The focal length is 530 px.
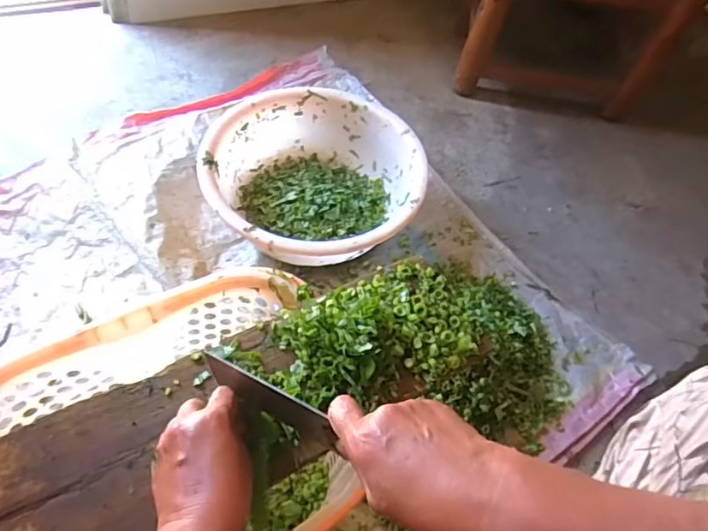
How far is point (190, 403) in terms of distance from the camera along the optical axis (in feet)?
1.36

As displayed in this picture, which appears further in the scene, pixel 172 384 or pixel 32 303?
pixel 32 303

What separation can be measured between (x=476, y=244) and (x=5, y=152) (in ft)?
2.92

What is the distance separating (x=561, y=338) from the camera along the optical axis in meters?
0.86

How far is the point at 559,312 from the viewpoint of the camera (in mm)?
892

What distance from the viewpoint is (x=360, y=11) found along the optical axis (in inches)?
52.36

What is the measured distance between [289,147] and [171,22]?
539 mm

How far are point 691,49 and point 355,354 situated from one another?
1.43 meters

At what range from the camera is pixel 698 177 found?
1.10 m

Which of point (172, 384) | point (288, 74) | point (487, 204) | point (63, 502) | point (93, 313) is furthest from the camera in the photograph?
point (288, 74)

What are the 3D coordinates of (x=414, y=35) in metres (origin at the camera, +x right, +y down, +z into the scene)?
(0.145, -0.555, 1.286)

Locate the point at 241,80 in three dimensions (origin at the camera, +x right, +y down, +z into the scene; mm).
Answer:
(-250, -411, 1153)

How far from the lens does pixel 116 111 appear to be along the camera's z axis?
1.03 metres

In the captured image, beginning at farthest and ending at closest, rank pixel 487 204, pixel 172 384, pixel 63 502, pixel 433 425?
1. pixel 487 204
2. pixel 172 384
3. pixel 63 502
4. pixel 433 425

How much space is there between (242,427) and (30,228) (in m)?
0.64

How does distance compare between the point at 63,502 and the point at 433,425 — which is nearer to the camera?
the point at 433,425

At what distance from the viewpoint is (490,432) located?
0.77 metres

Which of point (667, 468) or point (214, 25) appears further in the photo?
point (214, 25)

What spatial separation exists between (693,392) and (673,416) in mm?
22

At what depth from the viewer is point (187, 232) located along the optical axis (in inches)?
33.98

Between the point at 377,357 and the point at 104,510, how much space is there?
10.56 inches

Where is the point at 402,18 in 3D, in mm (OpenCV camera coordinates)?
(119, -611, 1316)

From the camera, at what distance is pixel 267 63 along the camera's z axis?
119.7 cm
